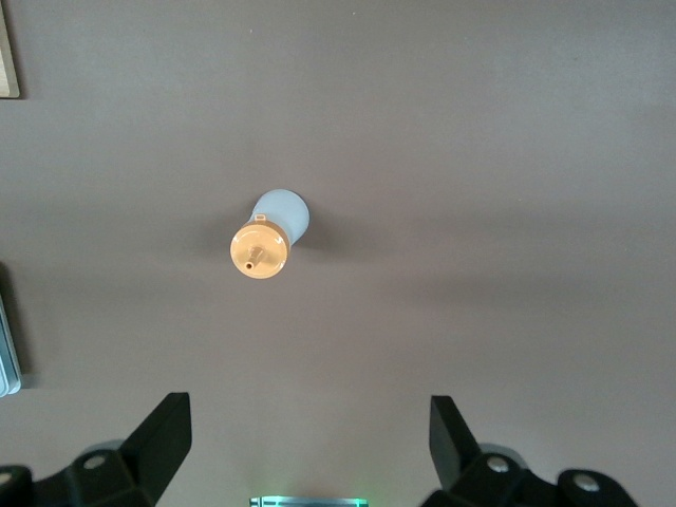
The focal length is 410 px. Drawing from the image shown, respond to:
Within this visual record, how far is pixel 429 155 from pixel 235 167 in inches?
9.54

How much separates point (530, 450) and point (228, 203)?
1.960 feet

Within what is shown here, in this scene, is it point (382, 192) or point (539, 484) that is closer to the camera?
point (539, 484)

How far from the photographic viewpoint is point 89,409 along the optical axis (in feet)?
2.036

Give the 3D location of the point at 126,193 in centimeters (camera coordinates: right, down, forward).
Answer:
(-27.5, -7.9, 52.1)

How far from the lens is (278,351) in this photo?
59.1cm

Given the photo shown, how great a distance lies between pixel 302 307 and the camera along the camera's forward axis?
56.9 cm

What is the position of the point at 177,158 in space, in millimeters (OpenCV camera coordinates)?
(-203, -120, 507)

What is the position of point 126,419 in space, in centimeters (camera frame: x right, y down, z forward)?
(-33.2, 25.4, 62.7)

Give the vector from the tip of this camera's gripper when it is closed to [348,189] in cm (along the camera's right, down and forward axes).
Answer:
(2.0, -14.3, 35.5)

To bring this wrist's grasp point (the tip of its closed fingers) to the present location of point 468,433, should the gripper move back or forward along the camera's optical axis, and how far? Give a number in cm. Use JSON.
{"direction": "back", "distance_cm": 4.3}

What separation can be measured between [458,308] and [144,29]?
52.4 centimetres

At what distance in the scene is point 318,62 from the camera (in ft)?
1.555

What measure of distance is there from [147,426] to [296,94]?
1.428 feet

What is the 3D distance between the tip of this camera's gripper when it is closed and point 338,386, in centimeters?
46.5

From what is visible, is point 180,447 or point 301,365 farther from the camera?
point 301,365

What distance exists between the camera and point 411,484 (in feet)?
2.187

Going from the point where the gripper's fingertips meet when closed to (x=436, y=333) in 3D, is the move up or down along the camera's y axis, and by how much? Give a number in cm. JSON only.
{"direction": "down", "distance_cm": 5.1}

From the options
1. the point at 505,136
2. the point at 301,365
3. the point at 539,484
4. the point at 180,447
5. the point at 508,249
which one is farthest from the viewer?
the point at 301,365

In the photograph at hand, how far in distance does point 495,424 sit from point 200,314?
0.477 meters

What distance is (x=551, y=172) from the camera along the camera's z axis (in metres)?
0.513

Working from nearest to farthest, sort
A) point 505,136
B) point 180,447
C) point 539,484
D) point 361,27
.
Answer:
point 539,484 < point 180,447 < point 361,27 < point 505,136

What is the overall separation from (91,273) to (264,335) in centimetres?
25.1

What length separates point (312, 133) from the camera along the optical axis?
19.61 inches

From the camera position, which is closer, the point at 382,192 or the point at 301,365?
the point at 382,192

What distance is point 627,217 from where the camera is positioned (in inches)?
20.86

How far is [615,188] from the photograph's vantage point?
51.8cm
